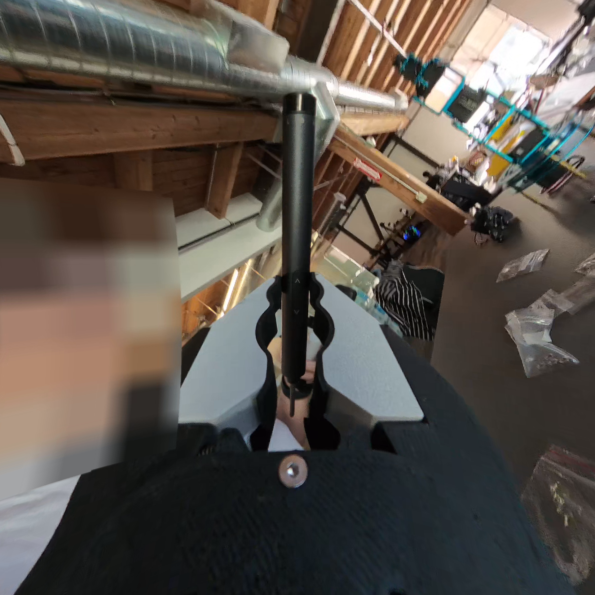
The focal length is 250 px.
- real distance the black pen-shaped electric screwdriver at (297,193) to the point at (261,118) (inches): 119
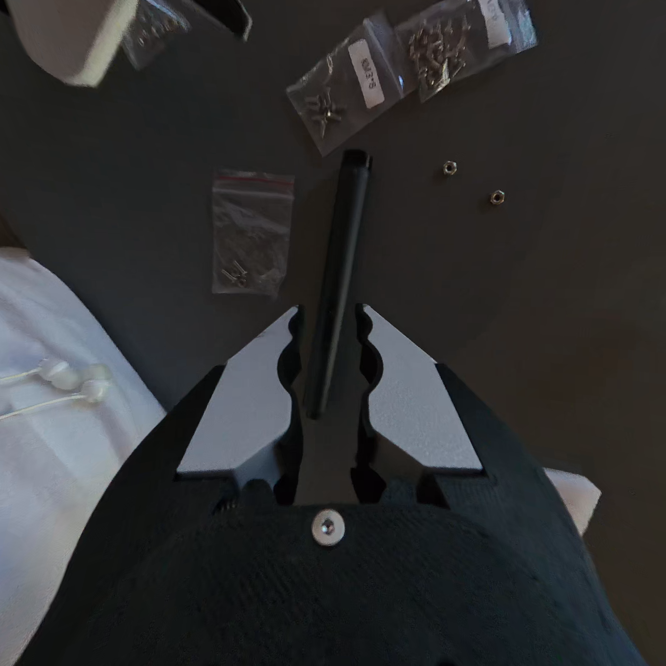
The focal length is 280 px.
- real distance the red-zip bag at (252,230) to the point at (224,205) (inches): 1
